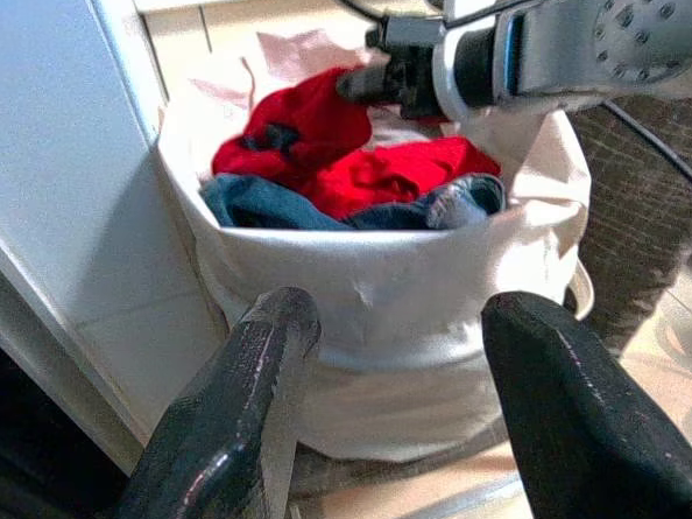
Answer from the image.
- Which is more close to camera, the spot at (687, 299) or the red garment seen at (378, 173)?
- the red garment seen at (378, 173)
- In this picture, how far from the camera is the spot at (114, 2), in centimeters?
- about 30.0cm
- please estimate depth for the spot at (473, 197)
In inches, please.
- about 13.7in
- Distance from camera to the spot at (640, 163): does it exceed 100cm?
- no
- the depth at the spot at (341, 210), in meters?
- about 0.428m
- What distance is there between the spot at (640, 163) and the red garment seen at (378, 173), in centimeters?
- about 28.3cm
